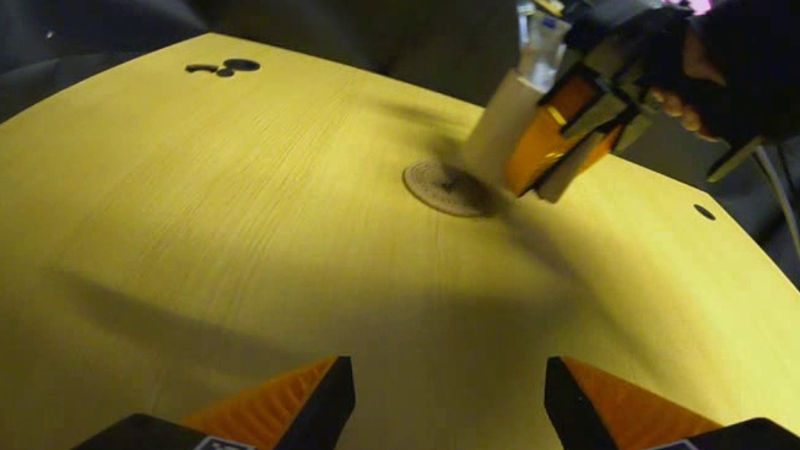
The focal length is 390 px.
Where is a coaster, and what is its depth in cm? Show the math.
Position in the image: (442, 186)
Opposite edges: (404, 174), (490, 204)
Span in the image = sqrt((490 - 404)^2 + (204 - 174)^2) = 91 px
Actual span ≈ 8.8 cm
Depth = focal length * actual span / span in the image = 390 * 8.8 / 91 = 37.7 cm
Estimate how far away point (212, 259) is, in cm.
19.7
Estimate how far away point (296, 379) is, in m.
0.12
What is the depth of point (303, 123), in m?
0.38
